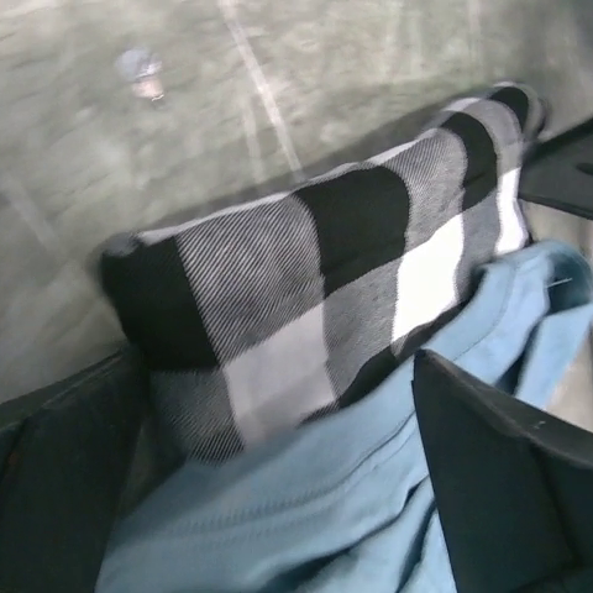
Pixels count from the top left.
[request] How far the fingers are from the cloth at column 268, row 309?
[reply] Roughly 0.019 m.
